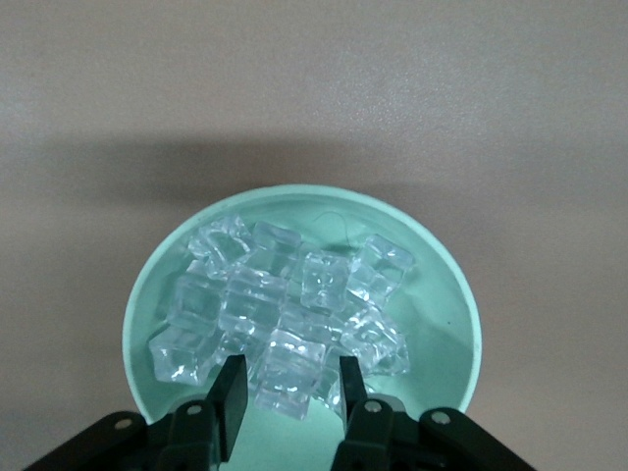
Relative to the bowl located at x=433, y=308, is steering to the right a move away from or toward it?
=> Toward
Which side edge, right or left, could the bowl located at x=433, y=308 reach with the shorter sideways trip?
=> Right
